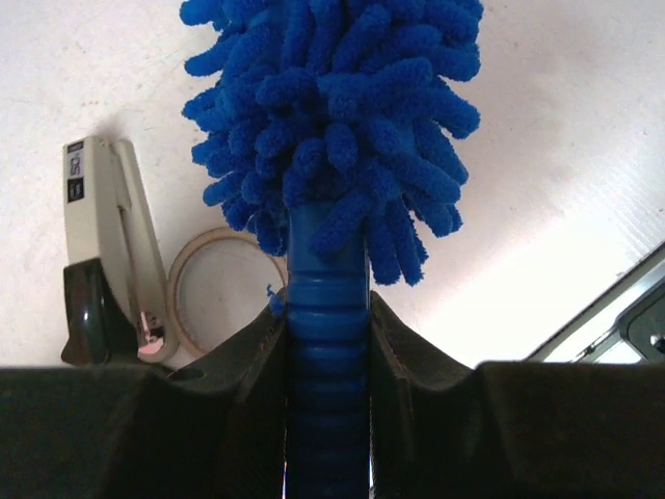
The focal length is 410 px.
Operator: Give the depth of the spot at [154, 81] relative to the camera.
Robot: About 27.8 cm
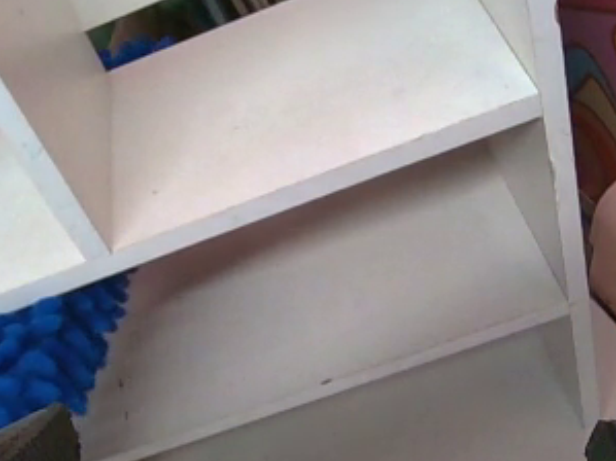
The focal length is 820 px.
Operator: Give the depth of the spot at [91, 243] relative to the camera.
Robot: About 33.2 cm
